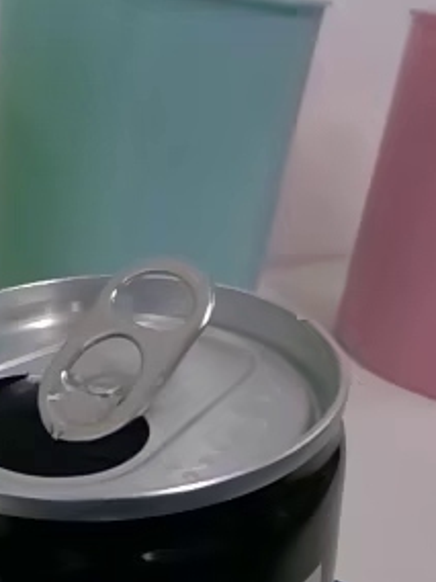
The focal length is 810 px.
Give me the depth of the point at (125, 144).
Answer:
35.1 cm.
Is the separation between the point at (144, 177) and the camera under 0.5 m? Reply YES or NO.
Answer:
YES
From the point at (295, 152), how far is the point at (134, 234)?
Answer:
About 32.1 cm.
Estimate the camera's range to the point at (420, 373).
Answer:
The depth is 52.7 cm.
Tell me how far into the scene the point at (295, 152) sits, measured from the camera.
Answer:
66.2 cm, roughly.
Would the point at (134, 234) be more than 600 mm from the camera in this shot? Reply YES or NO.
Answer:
NO
